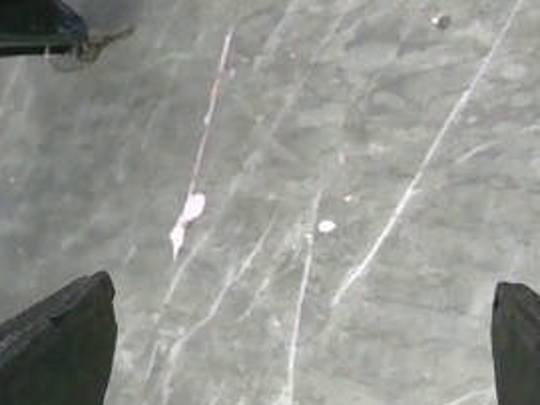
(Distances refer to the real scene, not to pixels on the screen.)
Prompt: Straight-line distance, the spot at <36, 2> to the spot at <293, 200>? A rough figure will do.
Response: 177mm.

Prompt: Straight-line distance, the spot at <58, 42> to the spot at <50, 120>? A rough figure will do.
Response: 59mm.

Prompt: Straight-line distance, the spot at <417, 72> to the spot at <160, 6>? A rough figure will do.
Response: 169mm.

